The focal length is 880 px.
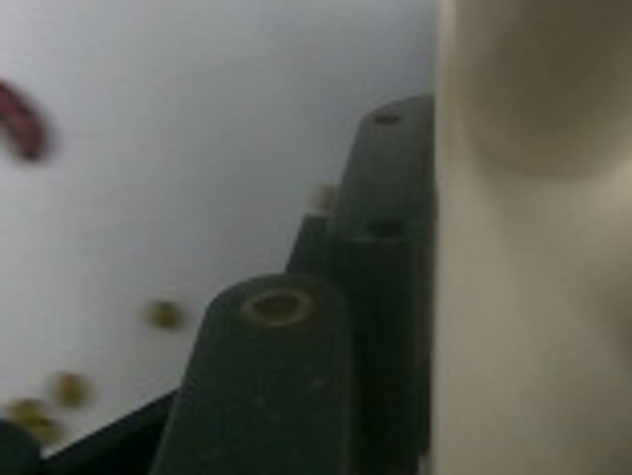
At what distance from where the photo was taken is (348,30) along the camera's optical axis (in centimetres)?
17.8

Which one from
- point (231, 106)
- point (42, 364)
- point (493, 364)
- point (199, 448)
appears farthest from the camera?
point (231, 106)

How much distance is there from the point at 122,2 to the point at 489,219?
100 millimetres

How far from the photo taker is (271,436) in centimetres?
6.1

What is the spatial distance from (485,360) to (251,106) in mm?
95

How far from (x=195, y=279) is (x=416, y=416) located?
7.6cm

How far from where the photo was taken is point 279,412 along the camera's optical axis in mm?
63

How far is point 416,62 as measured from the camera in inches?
7.10

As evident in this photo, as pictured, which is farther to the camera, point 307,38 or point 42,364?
point 307,38

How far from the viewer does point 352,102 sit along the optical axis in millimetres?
172

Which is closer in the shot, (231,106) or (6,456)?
(6,456)

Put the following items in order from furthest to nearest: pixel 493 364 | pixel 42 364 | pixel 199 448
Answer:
pixel 42 364, pixel 493 364, pixel 199 448

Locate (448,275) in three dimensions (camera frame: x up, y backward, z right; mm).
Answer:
(-4, -87, 13)

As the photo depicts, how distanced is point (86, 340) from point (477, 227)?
7.6 centimetres

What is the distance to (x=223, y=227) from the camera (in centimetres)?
15.6

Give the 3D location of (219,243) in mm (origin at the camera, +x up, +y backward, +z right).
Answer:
(-1, -155, -16)

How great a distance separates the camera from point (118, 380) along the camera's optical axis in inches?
5.62

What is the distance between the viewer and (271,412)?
6.4 centimetres

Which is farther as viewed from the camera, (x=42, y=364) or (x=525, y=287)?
(x=42, y=364)

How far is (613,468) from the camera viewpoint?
0.07m

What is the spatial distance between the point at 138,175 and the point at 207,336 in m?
0.09

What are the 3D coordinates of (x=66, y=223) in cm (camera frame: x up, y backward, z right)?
(0.3, -14.8, -3.9)

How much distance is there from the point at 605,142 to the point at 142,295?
8.5cm
